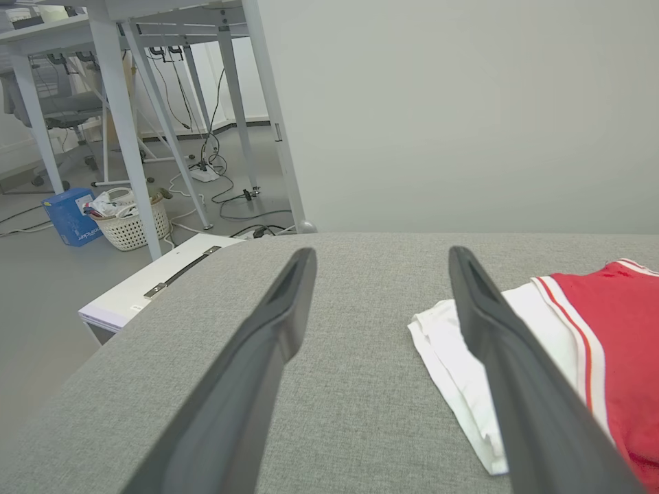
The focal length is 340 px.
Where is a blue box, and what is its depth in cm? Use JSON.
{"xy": [77, 228], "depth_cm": 129.1}
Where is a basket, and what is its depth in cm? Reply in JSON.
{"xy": [123, 228], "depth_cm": 120.2}
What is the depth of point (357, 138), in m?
0.612
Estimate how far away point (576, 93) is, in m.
0.489
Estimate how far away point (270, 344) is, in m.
0.073
